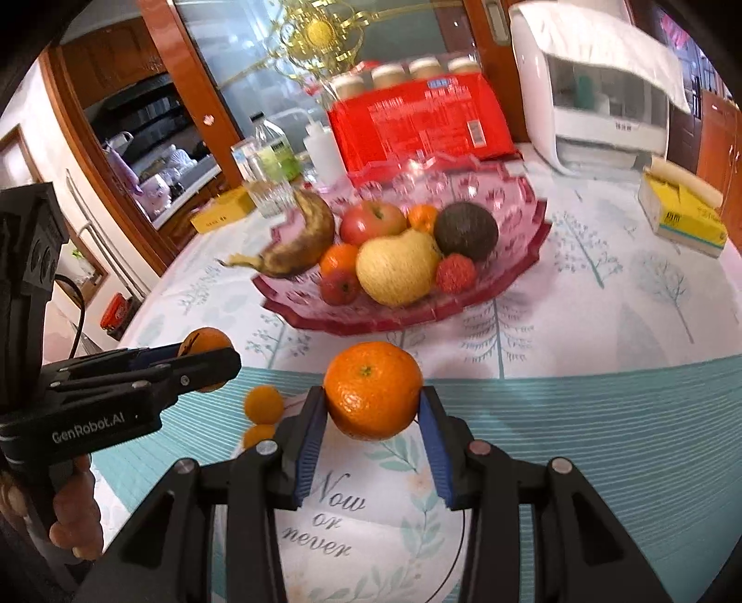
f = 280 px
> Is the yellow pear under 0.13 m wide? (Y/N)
Y.
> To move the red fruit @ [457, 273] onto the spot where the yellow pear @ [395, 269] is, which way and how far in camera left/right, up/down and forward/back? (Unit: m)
Left 0.046 m; up 0.003 m; forward 0.007 m.
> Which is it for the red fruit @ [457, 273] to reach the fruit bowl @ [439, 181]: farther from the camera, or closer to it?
Farther.
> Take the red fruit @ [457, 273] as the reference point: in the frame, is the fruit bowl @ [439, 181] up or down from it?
Up.
